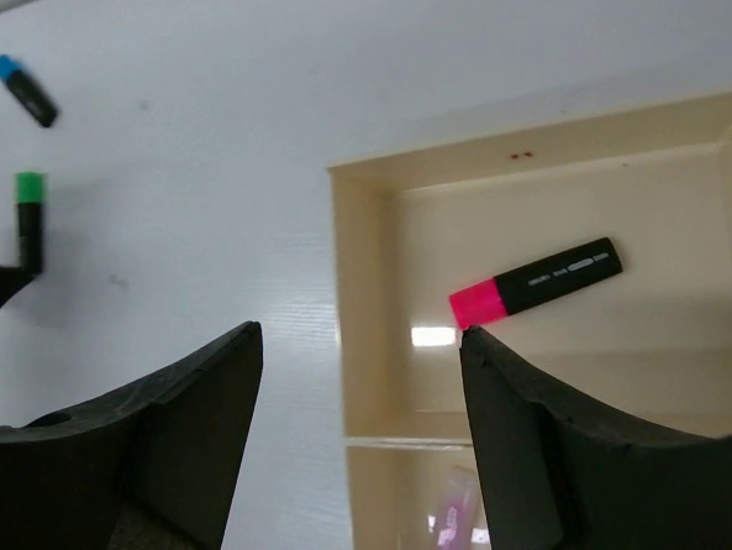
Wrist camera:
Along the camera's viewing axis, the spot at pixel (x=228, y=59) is 16.6 inches out.
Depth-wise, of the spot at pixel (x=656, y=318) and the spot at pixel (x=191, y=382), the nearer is the spot at pixel (x=191, y=382).
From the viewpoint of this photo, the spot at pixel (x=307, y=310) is 14.9 inches away.
